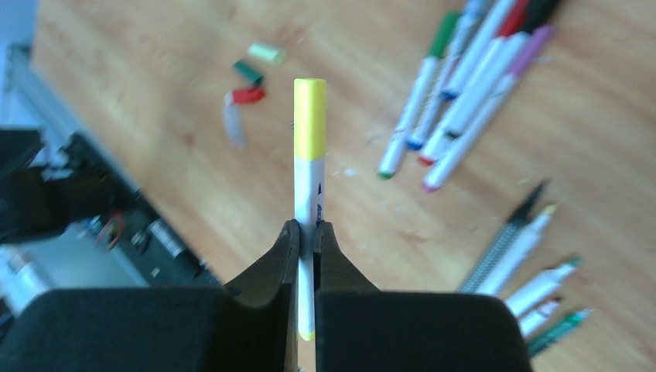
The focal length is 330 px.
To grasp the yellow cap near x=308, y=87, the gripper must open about 11 millimeters.
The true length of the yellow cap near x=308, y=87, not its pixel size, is 28 millimeters.
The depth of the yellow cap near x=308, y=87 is 112 millimeters.
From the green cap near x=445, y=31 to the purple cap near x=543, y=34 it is 56 millimeters.
